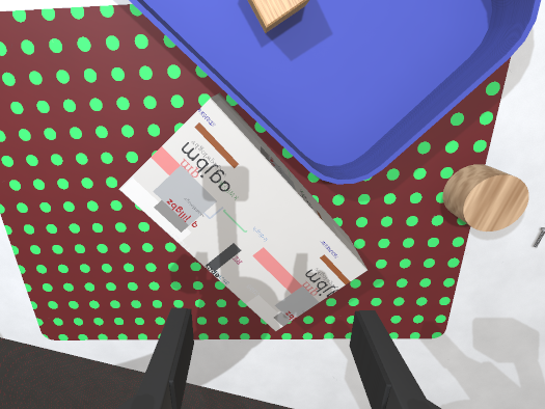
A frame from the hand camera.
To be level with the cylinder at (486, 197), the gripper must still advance 0.144 meters.
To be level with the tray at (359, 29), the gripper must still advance 0.176 meters.
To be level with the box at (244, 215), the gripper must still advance 0.118 meters.
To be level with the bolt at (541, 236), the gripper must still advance 0.170 meters.
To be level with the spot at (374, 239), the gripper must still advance 0.176 meters.
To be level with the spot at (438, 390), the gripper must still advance 0.171 meters.
